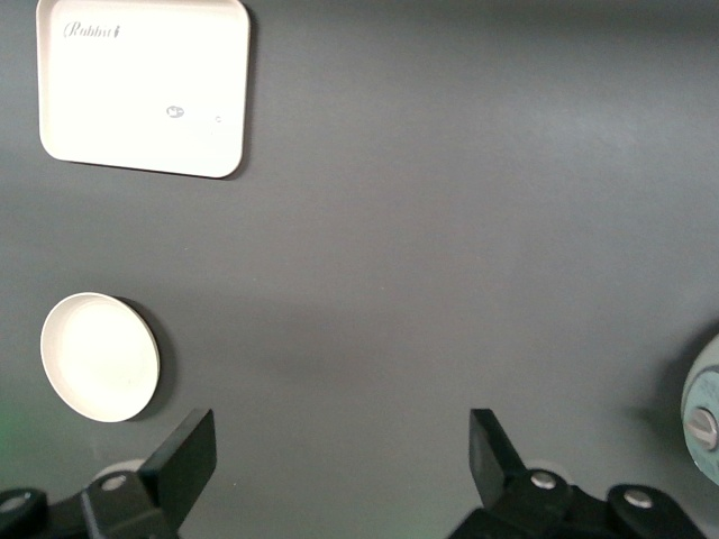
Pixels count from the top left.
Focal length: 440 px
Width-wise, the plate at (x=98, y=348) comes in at 199 millimetres.
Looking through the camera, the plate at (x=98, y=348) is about 654 millimetres away.
